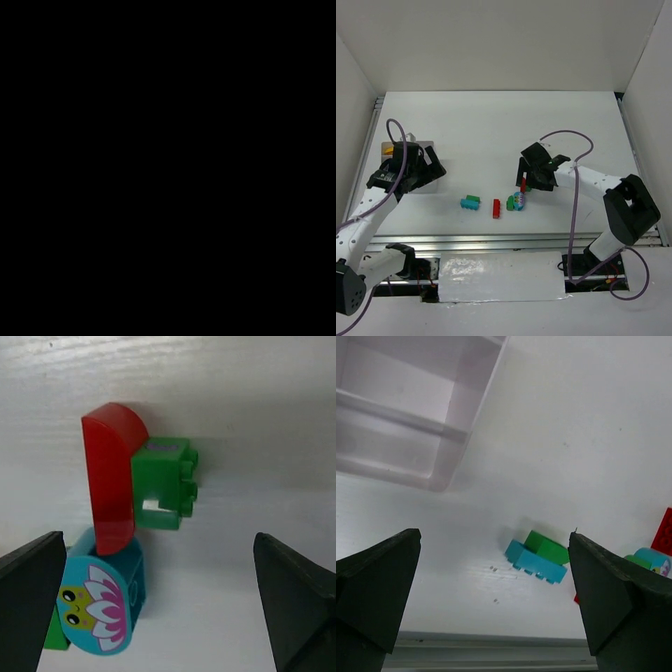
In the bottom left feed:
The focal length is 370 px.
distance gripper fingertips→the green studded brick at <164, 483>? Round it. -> The gap is 1 in.
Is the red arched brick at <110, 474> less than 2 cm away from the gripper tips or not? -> no
